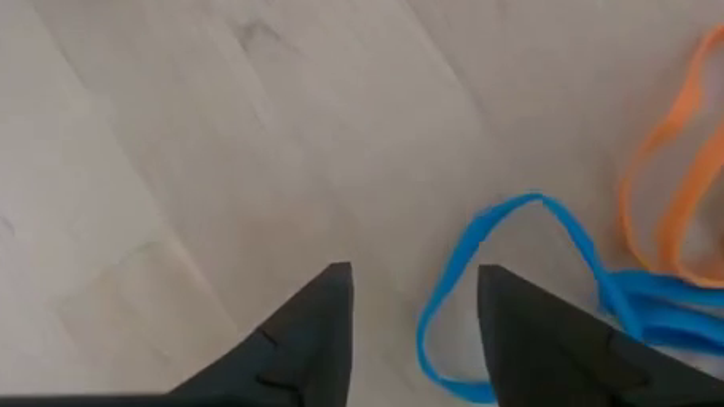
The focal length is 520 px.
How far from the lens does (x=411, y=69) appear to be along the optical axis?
0.480 ft

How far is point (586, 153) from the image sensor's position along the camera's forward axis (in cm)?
14.2

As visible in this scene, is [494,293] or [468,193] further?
[468,193]

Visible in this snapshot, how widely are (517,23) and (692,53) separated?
0.048m

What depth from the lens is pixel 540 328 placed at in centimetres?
7.8

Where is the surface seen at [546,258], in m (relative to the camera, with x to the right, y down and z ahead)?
(0.052, 0.015, 0.144)

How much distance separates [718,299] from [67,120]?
19.0cm

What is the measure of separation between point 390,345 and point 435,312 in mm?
16

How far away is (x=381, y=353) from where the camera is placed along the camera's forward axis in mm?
149

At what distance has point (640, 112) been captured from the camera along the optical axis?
0.461ft

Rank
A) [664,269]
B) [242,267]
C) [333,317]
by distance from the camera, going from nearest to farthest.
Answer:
[333,317]
[664,269]
[242,267]

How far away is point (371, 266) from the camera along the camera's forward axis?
14.9cm

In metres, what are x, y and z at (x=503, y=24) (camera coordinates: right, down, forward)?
(0.040, -0.050, 0.143)

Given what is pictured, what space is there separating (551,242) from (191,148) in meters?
0.107

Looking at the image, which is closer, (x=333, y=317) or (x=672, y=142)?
(x=333, y=317)

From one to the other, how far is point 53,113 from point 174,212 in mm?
49

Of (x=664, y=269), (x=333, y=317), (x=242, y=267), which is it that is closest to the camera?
(x=333, y=317)

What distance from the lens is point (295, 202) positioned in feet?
0.494

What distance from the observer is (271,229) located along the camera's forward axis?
151 mm

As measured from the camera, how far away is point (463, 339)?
14.7 cm

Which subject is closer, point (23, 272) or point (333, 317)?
point (333, 317)

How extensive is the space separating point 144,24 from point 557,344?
0.469 ft

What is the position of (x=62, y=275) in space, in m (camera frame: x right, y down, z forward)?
(-0.092, 0.022, 0.158)
